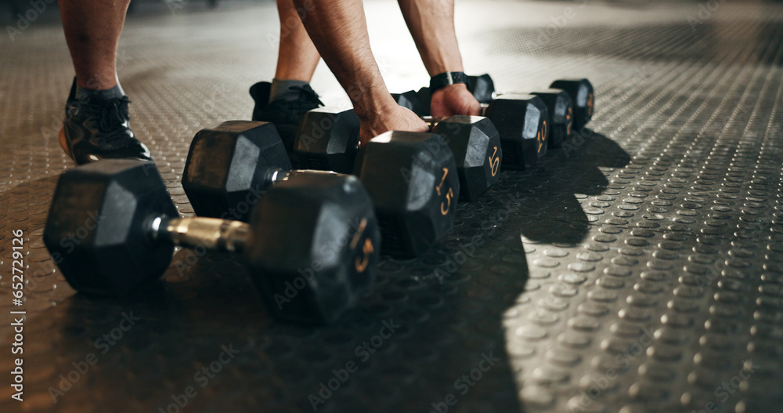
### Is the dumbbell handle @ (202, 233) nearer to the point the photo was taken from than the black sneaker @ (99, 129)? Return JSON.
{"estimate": true}

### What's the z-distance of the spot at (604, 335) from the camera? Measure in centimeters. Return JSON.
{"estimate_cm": 68.7}

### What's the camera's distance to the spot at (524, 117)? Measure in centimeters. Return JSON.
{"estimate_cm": 111.6}

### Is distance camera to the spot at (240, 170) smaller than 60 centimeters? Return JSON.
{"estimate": false}

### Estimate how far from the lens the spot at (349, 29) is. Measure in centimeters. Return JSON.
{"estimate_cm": 92.8}

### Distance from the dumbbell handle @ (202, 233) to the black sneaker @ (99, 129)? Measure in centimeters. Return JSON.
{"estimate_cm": 53.2}

